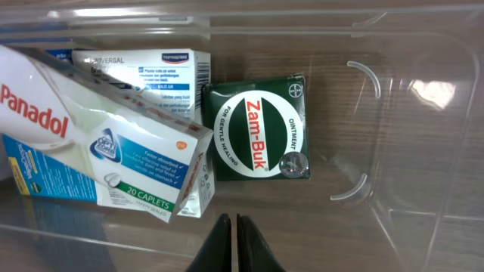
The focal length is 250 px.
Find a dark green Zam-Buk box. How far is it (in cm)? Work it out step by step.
Pixel: (254, 112)
Edges: (252, 81), (258, 178)
Size in pixels = √((258 - 252)² + (178 - 81)²) = 97 px
Physical size ≈ 6.2 cm
Depth = focal length · physical size / size in pixels = 250 · 6.2 / 97 = 16.0 cm
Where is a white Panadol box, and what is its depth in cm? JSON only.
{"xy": [86, 135], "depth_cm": 12.5}
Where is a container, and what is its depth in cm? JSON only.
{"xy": [383, 214], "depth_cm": 18.3}
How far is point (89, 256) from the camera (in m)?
0.251
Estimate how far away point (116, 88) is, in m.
0.143
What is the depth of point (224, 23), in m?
0.168
